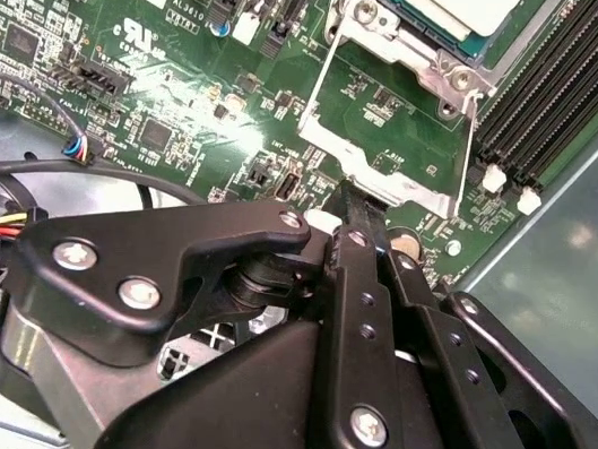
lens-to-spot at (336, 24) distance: 17.1 cm
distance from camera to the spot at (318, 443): 6.0 cm
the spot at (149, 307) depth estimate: 6.9 cm
